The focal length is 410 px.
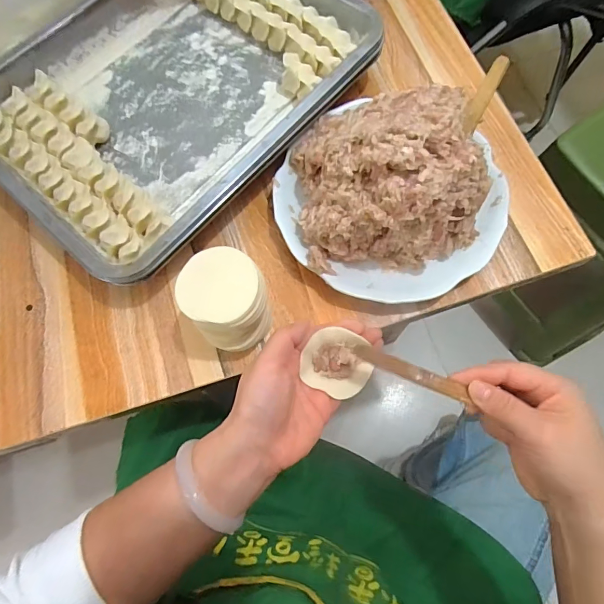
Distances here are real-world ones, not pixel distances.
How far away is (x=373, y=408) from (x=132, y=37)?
0.879 meters

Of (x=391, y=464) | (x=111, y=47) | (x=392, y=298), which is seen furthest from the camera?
(x=391, y=464)

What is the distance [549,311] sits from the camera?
88.3 centimetres

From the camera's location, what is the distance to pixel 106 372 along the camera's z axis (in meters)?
0.382

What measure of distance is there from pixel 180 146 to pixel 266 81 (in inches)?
4.72

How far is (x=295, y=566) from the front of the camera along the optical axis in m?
0.418

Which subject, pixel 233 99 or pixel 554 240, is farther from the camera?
pixel 233 99

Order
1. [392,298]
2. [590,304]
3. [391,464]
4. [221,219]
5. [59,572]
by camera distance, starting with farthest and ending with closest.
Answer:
[391,464]
[590,304]
[221,219]
[392,298]
[59,572]

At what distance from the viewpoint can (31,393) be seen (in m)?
0.382

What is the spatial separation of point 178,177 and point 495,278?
1.089 feet

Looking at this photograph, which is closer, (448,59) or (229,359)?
(229,359)

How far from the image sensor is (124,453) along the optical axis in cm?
54.1

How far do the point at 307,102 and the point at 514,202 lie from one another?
23.2 cm

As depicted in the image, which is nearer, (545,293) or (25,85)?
(25,85)

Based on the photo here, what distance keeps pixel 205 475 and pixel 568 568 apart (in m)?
0.247

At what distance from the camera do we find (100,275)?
14.00 inches

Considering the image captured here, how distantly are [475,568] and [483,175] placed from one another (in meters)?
0.414

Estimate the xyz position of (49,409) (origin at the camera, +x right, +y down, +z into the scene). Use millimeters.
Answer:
(-233, 99, 376)

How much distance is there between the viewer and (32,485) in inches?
42.64

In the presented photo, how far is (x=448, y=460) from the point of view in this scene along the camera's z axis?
0.612 metres

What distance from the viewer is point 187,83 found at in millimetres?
457

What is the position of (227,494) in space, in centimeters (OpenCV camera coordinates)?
(-5.0, 12.9, 27.3)

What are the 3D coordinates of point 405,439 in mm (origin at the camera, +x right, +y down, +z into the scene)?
(255, 338, 1003)
